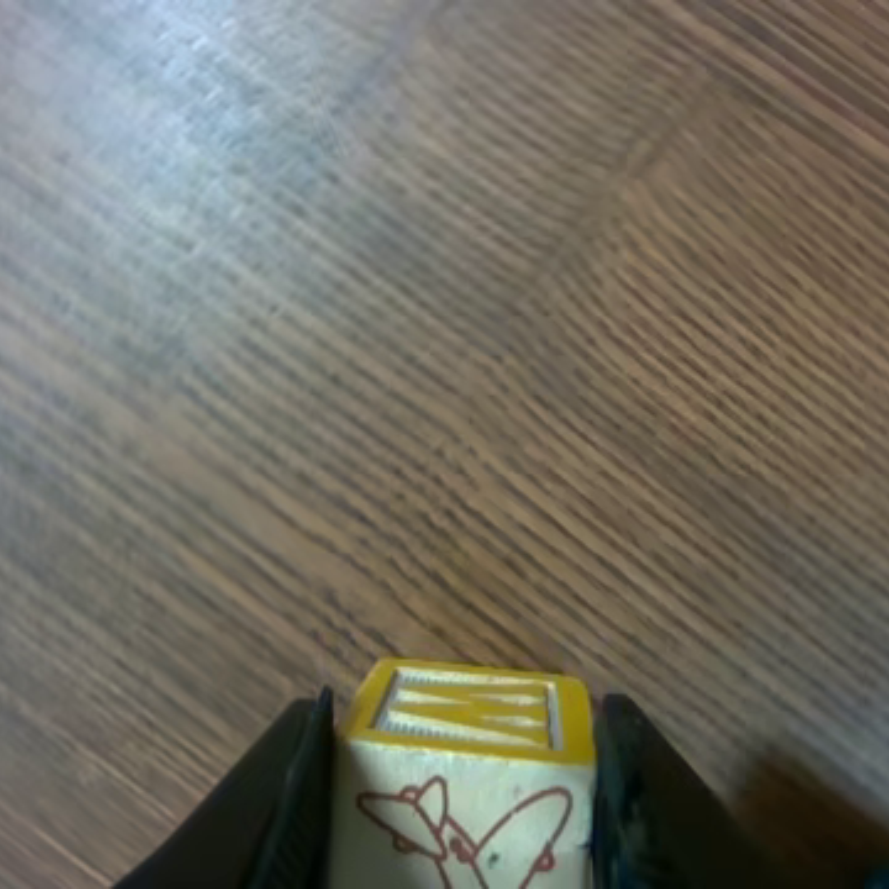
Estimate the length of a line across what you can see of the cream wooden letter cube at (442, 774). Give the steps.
Actual span ≈ 2.6 cm
Opposite edges: (337, 774), (593, 774)
Span in pixels = 593 − 337 = 256 px
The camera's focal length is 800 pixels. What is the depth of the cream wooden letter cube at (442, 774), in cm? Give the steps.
Depth = focal length × actual span / span in pixels = 800 × 2.6 / 256 = 8.1 cm
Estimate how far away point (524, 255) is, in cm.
11.3
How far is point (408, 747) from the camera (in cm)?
8.2
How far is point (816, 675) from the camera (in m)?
0.114
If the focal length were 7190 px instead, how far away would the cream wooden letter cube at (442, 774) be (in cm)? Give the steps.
Depth = focal length × actual span / span in pixels = 7190 × 2.6 / 256 = 73.0 cm
